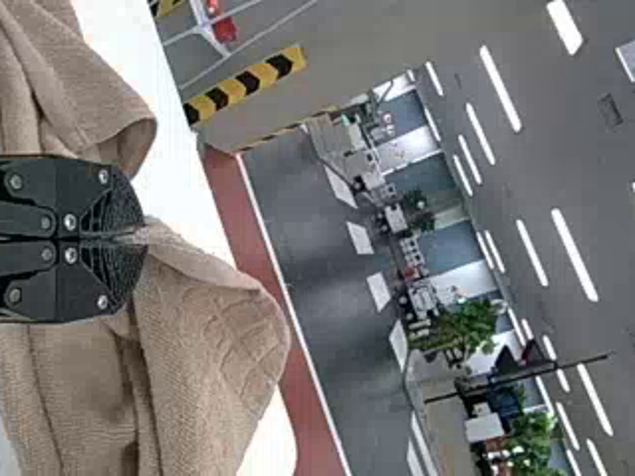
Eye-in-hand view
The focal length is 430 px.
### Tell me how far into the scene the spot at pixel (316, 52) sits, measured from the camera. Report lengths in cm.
The camera is 212.0 cm from the spot at pixel (316, 52).

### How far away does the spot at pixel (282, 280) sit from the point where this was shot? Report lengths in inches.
Depth: 124.6 in.

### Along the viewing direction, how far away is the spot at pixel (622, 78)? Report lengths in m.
Maybe 3.202 m.

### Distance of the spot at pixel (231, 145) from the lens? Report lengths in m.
About 2.832 m.

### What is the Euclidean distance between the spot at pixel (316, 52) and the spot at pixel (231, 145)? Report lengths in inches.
I get 37.8 in.

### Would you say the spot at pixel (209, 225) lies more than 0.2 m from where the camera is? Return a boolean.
true

